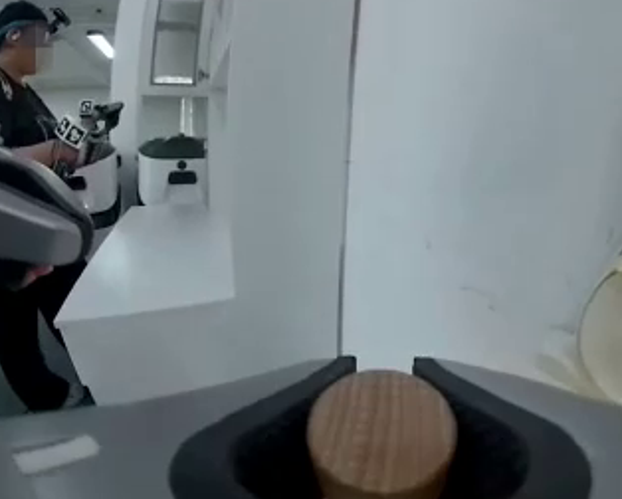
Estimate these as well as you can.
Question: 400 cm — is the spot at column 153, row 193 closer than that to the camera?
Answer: yes

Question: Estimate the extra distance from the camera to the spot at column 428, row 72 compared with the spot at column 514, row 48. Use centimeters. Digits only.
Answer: 13.1

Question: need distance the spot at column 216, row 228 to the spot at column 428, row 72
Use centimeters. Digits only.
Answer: 91.6

